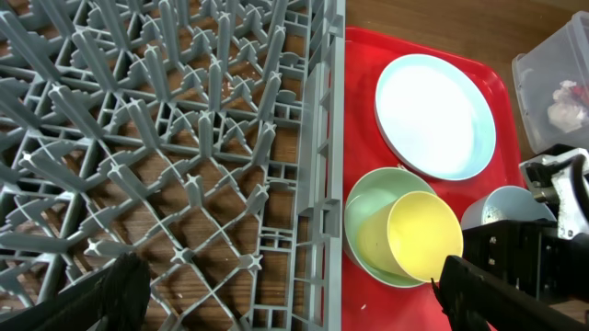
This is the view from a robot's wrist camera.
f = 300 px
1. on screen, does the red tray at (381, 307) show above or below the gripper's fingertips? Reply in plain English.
The red tray at (381, 307) appears below the gripper's fingertips in the camera image.
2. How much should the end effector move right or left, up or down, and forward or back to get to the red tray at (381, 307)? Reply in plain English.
9.2 cm right, 20.0 cm down and 14.5 cm forward from the fingertips.
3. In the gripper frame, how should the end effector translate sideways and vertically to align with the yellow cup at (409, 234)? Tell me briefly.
Move the gripper 12.0 cm right and 12.8 cm down.
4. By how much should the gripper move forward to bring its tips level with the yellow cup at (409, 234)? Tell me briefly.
Roughly 17.6 cm.
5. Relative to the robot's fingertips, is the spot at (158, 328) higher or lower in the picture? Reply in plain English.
The spot at (158, 328) is lower in the picture.
